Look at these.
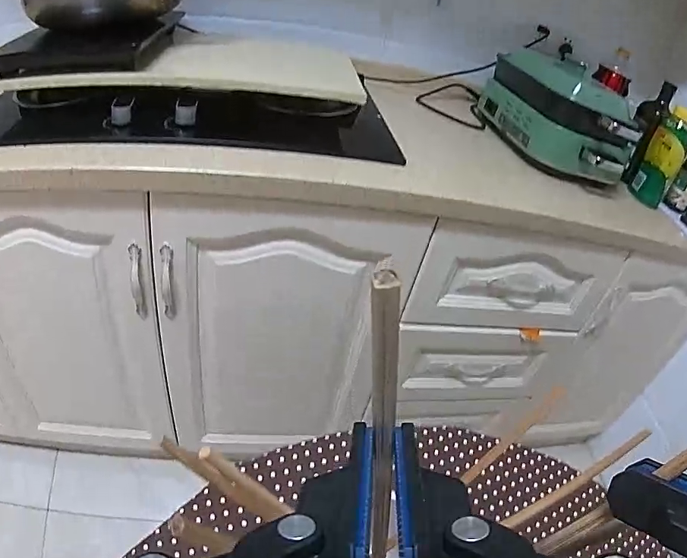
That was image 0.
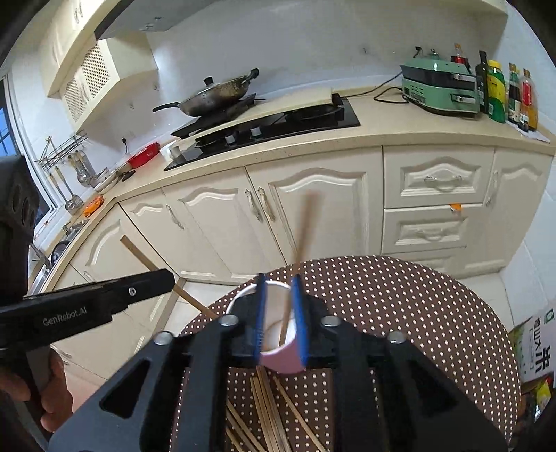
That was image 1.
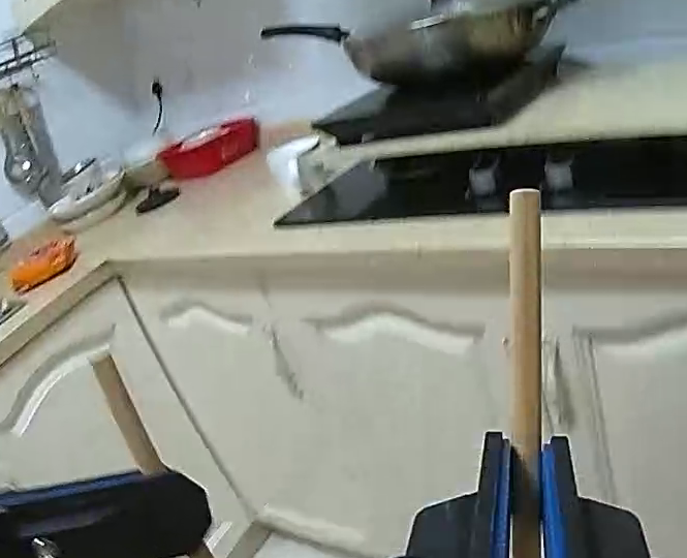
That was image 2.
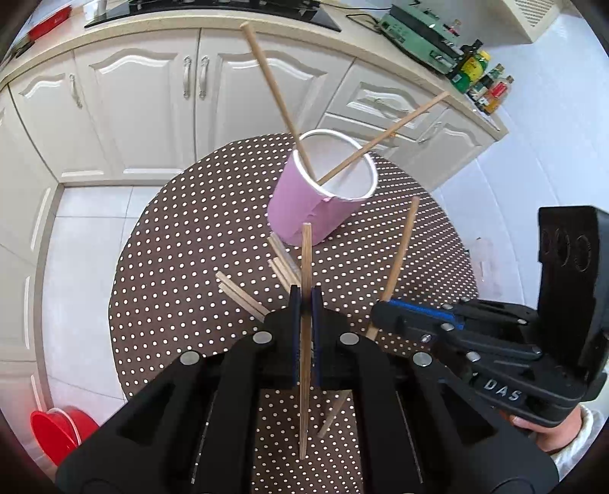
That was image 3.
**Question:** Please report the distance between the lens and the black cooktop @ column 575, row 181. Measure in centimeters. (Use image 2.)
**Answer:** 70.2 cm

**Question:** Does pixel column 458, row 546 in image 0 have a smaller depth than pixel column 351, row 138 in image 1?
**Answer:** yes

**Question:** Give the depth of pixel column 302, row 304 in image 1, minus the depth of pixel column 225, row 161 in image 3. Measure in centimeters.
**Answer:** -18.4 cm

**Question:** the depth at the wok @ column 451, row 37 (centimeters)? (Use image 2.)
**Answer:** 76.6 cm

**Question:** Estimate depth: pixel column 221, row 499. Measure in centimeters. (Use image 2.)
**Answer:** 132.4 cm

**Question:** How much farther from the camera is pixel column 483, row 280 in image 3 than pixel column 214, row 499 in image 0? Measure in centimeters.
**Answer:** 39.6 cm

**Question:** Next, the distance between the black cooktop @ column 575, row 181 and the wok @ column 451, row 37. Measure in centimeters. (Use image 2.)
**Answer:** 24.8 cm

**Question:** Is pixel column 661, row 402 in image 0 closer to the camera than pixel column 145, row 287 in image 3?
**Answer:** no

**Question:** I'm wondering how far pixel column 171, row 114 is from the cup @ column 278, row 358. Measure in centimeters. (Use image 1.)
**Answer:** 138.4 cm

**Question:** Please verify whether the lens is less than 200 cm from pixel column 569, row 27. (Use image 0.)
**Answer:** yes

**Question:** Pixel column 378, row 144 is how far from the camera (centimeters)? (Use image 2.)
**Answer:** 83.2 cm

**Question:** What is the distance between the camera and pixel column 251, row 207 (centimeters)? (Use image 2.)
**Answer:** 107.0 cm

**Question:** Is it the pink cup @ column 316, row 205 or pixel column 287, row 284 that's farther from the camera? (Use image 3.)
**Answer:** pixel column 287, row 284

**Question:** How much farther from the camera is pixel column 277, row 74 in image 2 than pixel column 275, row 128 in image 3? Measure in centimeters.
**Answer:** 72.8 cm

